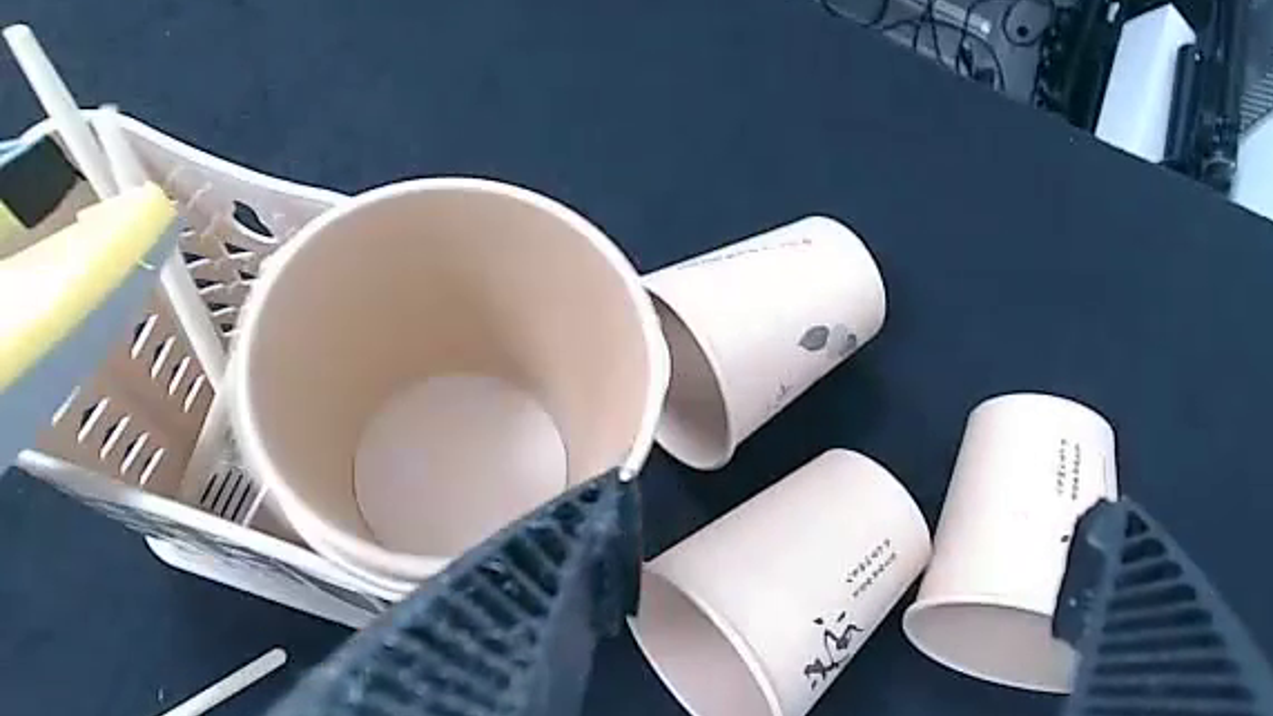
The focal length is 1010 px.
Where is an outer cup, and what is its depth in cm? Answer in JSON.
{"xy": [1015, 529], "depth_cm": 33.8}
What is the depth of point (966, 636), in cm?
36.9
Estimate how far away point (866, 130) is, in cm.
45.3
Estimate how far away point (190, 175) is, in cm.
24.4
